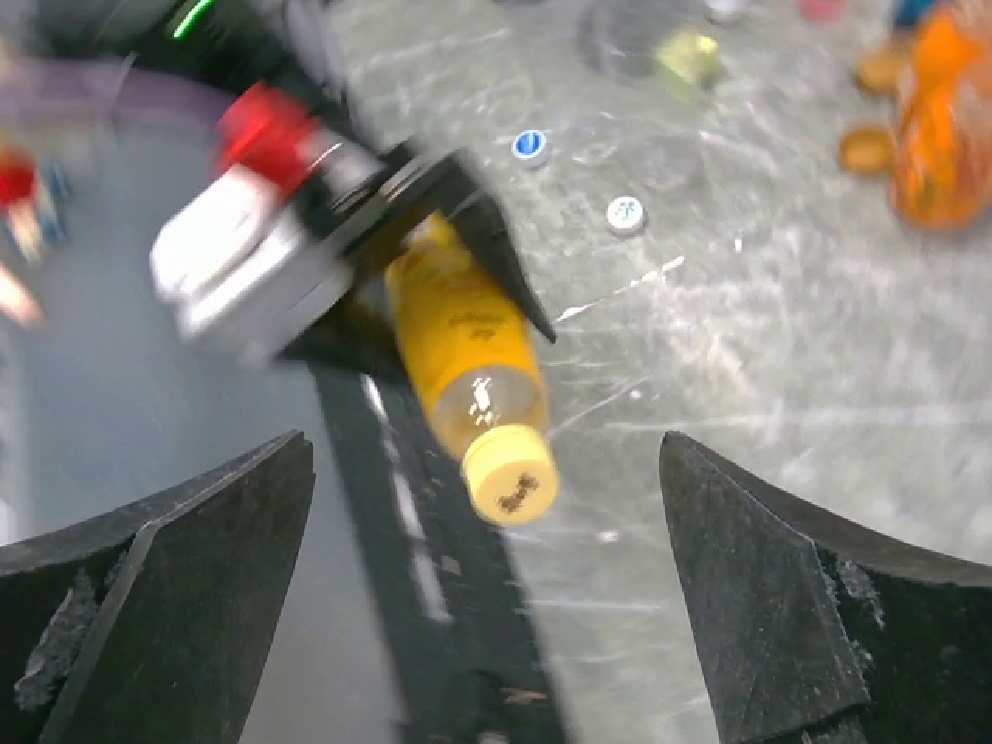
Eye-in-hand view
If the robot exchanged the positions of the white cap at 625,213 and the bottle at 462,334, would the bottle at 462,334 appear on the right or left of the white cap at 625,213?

right

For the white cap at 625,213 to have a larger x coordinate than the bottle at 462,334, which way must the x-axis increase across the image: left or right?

right

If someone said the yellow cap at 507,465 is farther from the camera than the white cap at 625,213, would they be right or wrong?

wrong

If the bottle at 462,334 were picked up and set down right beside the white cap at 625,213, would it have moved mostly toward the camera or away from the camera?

away from the camera

